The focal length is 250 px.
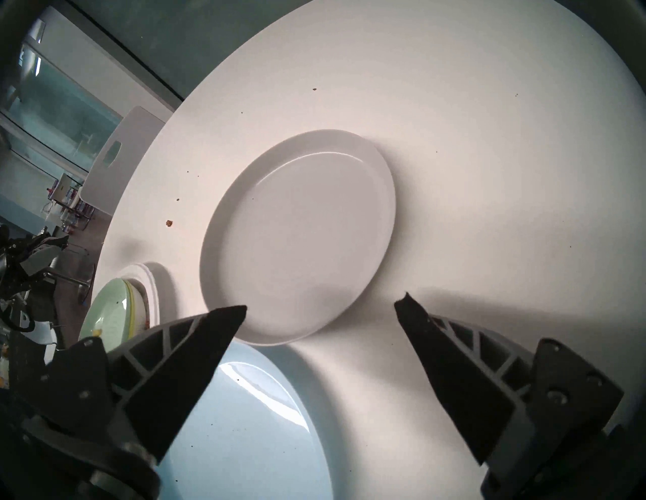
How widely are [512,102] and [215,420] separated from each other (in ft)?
1.105

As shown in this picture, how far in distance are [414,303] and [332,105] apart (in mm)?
236

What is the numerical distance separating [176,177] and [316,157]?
28.8cm

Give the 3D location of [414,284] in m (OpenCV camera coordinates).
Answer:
(0.058, 0.024, 0.146)

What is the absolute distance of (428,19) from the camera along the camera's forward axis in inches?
9.70

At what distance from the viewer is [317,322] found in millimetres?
166

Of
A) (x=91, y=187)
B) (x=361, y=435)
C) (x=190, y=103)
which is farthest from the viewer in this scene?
(x=91, y=187)

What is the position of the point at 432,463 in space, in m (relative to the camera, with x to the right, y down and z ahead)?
(0.058, 0.112, 0.103)

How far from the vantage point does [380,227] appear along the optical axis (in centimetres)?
17.1

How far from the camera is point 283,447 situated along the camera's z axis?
14.1 cm

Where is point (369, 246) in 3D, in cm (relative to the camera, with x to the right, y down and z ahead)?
(3.5, 0.1, 17.0)

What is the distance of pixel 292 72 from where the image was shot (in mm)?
340

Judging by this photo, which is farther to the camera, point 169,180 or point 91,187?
point 91,187

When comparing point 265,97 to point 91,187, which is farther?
point 91,187

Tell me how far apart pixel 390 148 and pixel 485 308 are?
0.138m

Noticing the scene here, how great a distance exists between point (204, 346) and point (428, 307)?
116 mm

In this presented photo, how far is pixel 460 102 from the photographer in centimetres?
18.0

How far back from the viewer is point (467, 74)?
7.33 inches

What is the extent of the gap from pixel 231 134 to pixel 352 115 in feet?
0.672

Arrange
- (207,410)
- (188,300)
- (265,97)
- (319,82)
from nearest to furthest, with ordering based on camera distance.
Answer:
1. (207,410)
2. (188,300)
3. (319,82)
4. (265,97)

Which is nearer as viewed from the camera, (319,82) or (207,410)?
(207,410)

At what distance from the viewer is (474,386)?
6.1cm

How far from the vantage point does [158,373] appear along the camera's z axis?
0.194 feet
